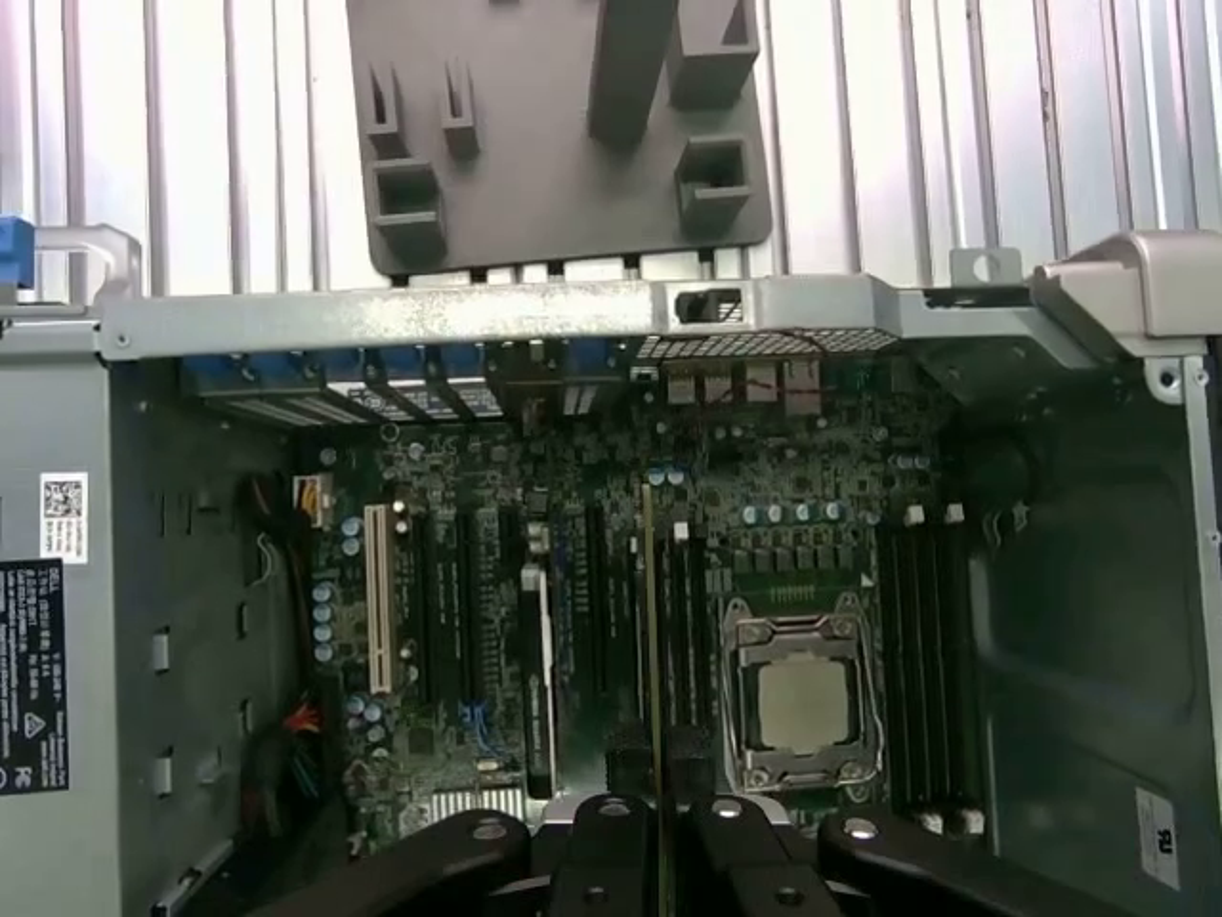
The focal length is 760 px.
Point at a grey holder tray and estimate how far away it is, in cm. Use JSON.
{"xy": [537, 128], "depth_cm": 38.6}
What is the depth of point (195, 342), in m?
0.210
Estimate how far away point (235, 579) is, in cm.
29.2
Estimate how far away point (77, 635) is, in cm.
20.8
